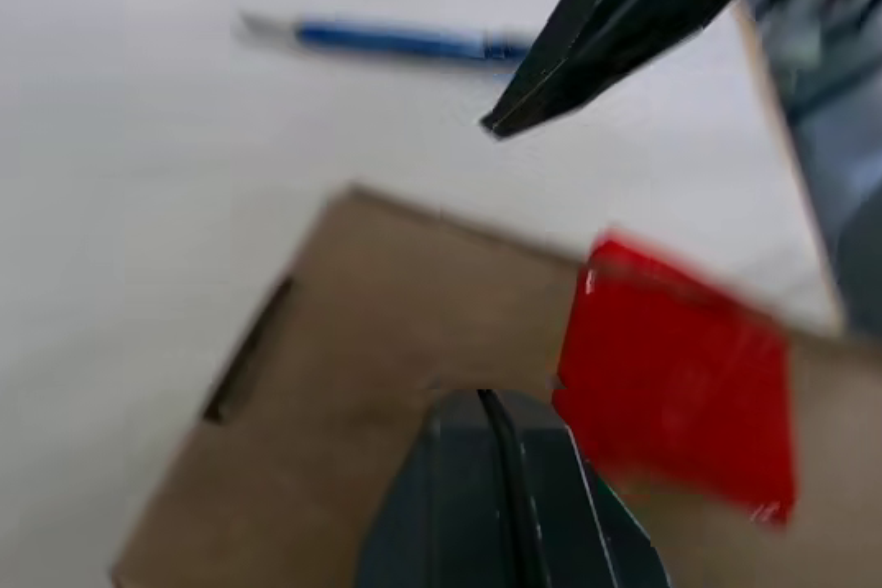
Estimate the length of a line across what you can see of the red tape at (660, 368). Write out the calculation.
Actual span ≈ 3.9 cm
Opposite edges: (563, 340), (790, 407)
Span in pixels = sqrt((790 - 563)^2 + (407 - 340)^2) = 237 px
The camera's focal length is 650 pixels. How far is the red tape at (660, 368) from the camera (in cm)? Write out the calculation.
Depth = focal length * actual span / span in pixels = 650 * 3.9 / 237 = 10.7 cm
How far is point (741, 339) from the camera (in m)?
0.113
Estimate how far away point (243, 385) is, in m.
0.102
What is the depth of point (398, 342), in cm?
11.2
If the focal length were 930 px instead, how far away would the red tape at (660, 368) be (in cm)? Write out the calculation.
Depth = focal length * actual span / span in pixels = 930 * 3.9 / 237 = 15.3 cm
